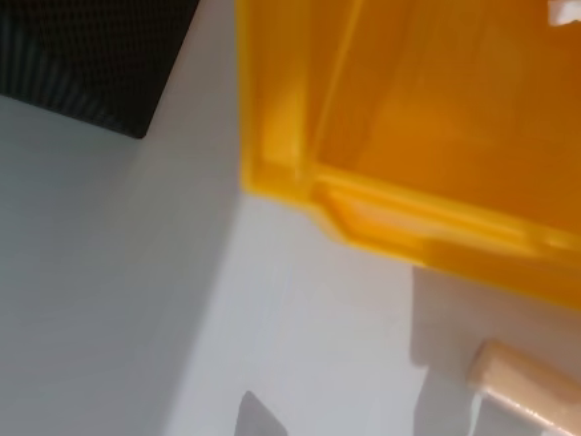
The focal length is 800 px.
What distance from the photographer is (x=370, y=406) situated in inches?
8.07

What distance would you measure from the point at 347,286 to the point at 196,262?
42 millimetres

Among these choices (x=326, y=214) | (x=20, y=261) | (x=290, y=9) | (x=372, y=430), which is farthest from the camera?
(x=20, y=261)

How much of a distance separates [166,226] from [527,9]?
0.115 meters

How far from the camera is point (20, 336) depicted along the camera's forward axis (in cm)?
22.2

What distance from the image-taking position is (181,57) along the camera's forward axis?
23.5cm

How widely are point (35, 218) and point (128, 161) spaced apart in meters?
0.031

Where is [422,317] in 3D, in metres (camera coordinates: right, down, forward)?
(0.034, 0.026, 0.208)

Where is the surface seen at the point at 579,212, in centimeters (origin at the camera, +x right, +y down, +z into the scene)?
(7.4, -0.2, 20.5)

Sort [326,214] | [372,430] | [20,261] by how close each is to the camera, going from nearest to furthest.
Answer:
[326,214] < [372,430] < [20,261]

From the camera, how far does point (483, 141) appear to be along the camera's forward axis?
212 millimetres

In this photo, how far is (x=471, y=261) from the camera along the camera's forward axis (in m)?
0.175

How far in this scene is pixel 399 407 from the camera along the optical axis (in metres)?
0.204

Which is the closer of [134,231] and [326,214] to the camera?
[326,214]

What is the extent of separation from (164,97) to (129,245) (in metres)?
0.044

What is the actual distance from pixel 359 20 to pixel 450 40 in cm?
6.2

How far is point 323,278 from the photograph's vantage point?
0.214 m

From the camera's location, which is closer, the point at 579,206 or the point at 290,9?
the point at 290,9

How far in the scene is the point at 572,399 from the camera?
181 mm

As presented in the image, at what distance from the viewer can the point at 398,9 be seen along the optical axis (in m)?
0.207

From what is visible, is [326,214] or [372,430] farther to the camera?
[372,430]

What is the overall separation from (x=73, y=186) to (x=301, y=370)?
0.083 meters

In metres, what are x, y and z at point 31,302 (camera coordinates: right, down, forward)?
(-0.071, 0.023, 0.224)
